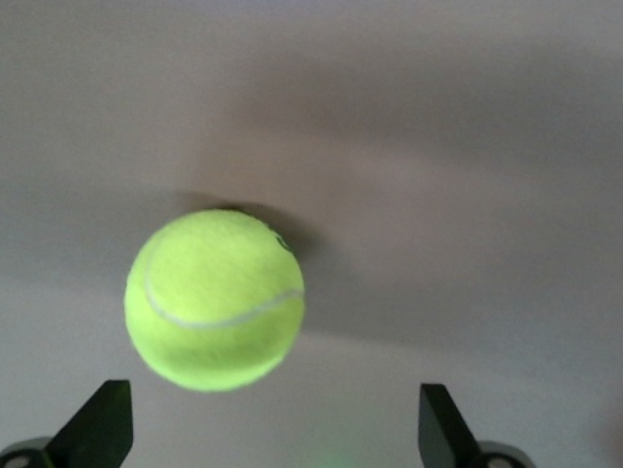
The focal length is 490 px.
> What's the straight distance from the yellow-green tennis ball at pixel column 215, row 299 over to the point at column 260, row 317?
Roughly 0.6 inches.
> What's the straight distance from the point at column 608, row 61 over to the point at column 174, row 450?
Roughly 11.5 inches.
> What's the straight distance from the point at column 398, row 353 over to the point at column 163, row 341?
Roughly 5.1 inches.
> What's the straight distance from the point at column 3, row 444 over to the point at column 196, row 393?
Roughly 5.6 inches.
